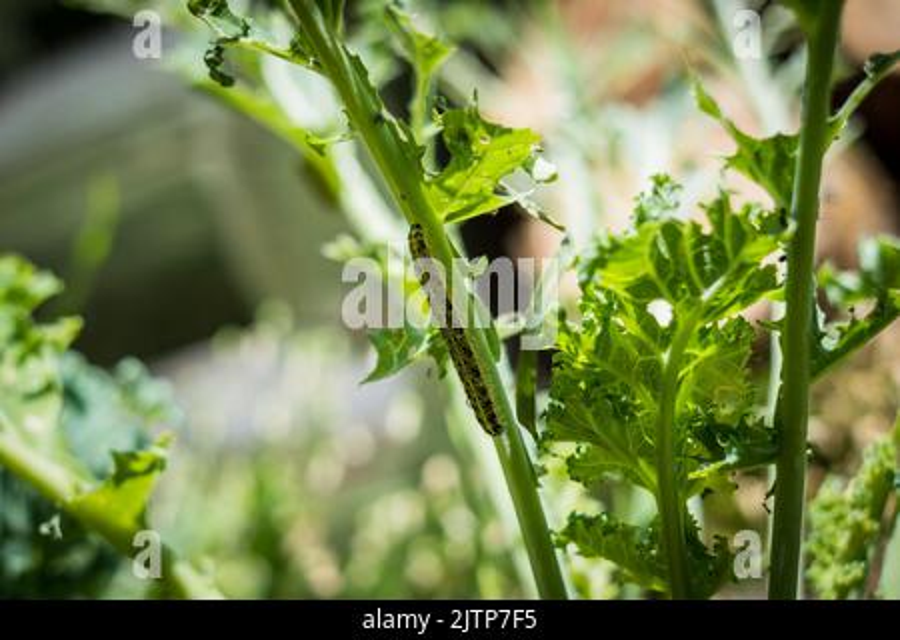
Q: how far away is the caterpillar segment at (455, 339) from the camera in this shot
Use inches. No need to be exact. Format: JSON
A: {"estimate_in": 13}
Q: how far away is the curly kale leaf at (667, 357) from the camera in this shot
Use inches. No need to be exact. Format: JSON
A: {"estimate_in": 13}
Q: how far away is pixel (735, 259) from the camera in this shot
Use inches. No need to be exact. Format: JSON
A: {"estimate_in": 12}
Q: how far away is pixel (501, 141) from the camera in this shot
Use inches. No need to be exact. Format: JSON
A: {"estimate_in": 12}
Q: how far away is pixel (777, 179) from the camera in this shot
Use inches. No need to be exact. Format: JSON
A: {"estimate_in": 12}
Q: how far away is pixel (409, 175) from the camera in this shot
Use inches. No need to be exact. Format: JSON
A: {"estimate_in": 12}
